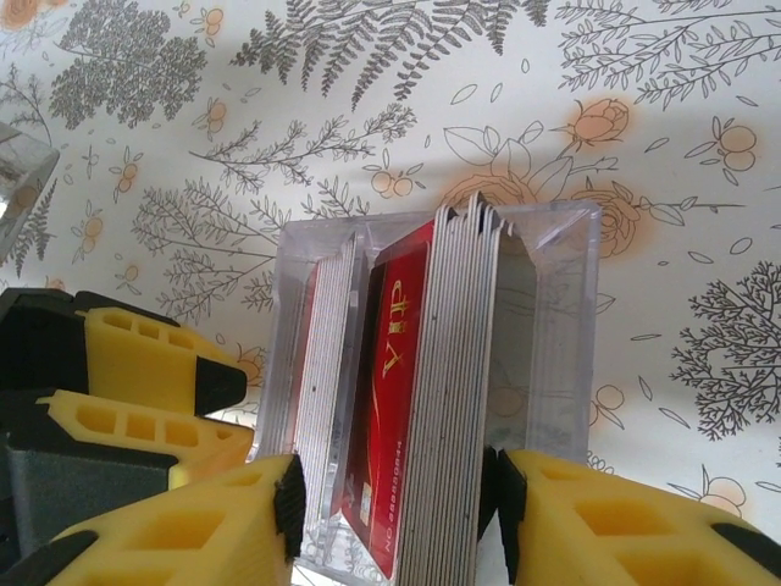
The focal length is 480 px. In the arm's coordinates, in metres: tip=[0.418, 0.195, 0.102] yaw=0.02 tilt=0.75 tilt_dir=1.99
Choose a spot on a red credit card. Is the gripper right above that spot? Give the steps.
Red credit card: pixel (370, 481)
Going straight down, the gripper lands at: (407, 471)
Offset right in the picture ≈ -0.014 m
Offset up in the picture ≈ -0.004 m
Picture right, in the arm's axes = (cos(yaw), sin(yaw)) = (cos(0.02), sin(0.02)) = (1.000, 0.020)
Picture up, in the arm's axes = (-sin(yaw), cos(yaw)) = (-0.020, 1.000)
Move = offset right × picture right + offset up × picture up = -0.014 × (1.000, 0.020) + (-0.004) × (-0.020, 1.000) = (-0.014, -0.004) m
New position = tip + move = (0.418, 0.195) + (-0.014, -0.004) = (0.404, 0.191) m
Length of the move = √((-0.014)² + (-0.004)²) = 0.015 m
Lined up (within 0.02 m)? 0.015 < 0.02, so yes
